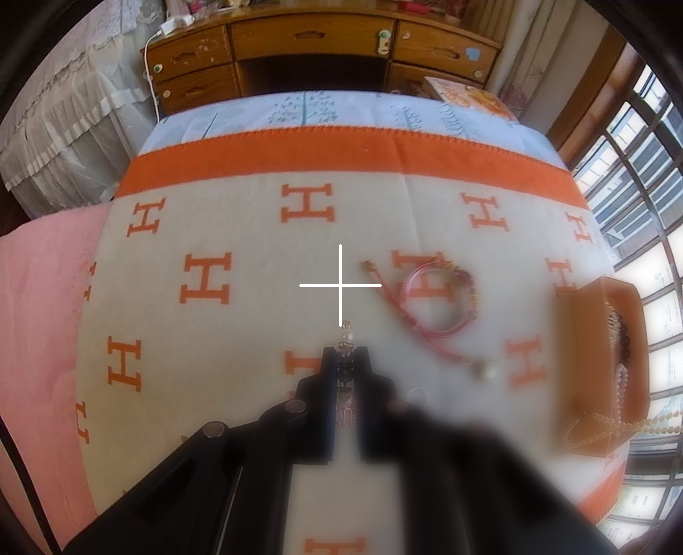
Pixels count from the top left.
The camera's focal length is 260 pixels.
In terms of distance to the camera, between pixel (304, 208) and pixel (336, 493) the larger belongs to pixel (304, 208).
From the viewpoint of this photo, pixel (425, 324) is 0.188 m away.
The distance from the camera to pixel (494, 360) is 0.175 m.
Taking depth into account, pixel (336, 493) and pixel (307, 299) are 0.146 m apart.
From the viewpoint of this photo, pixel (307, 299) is 0.191 m away.
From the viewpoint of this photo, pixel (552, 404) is 0.165 m away.
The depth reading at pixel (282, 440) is 0.063 m.
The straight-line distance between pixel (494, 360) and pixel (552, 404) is 0.090 m.
